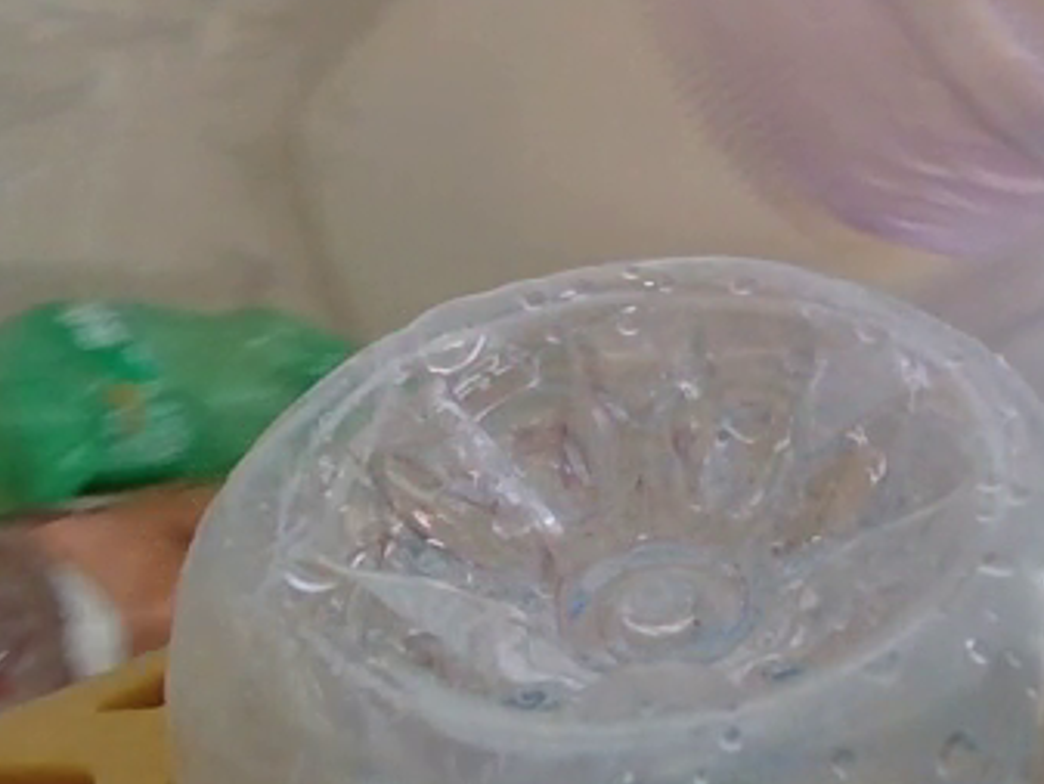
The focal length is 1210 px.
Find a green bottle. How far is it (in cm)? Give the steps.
Location: (85, 395)
Edges: (72, 303), (102, 490)
Size in pixels = sqrt((102 - 72)^2 + (490 - 303)^2) = 189 px
Actual size ≈ 5.8 cm
Distance from the camera = focal length * actual size / size in pixels = 1210 * 5.8 / 189 = 37.1 cm
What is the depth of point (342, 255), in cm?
54.0
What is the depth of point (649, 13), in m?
0.439
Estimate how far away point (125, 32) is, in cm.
52.5
